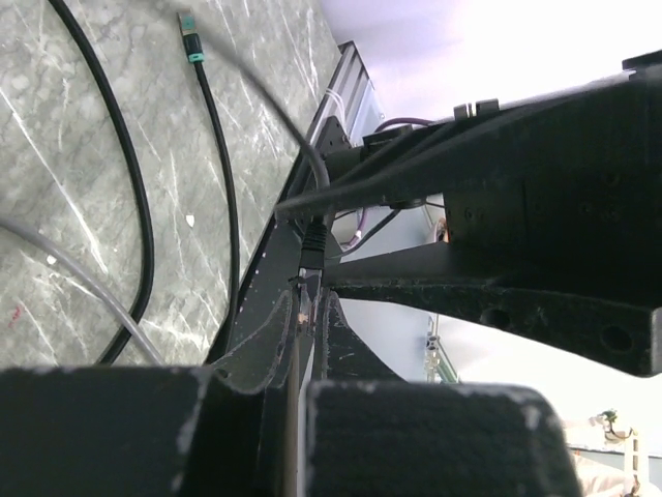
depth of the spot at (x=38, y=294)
21.8 centimeters

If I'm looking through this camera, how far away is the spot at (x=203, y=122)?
34.4 centimeters

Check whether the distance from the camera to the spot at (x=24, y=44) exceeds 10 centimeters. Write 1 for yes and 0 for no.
1

